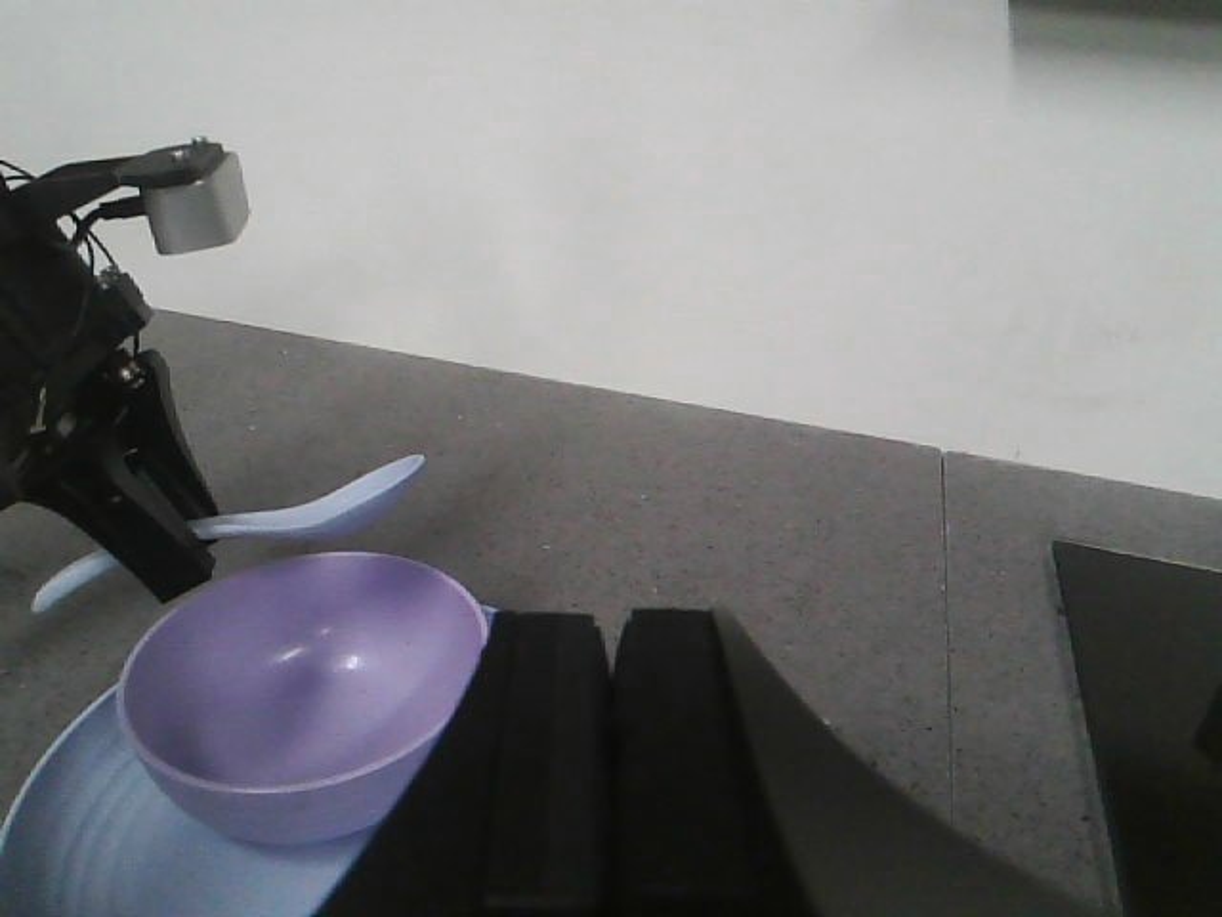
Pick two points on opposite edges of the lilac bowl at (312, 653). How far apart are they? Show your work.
Actual span ~ 12.9 cm
Edges: (202, 820), (379, 554)
Span in pixels = sqrt((379 - 202)**2 + (820 - 554)**2) = 320 px
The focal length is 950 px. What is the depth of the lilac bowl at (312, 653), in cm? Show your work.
Distance = focal length * actual span / span in pixels = 950 * 12.9 / 320 = 38.3 cm
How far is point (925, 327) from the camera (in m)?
0.636
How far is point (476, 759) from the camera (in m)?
0.085
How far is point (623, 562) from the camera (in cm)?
53.0
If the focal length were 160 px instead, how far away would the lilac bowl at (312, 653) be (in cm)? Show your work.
Distance = focal length * actual span / span in pixels = 160 * 12.9 / 320 = 6.5 cm
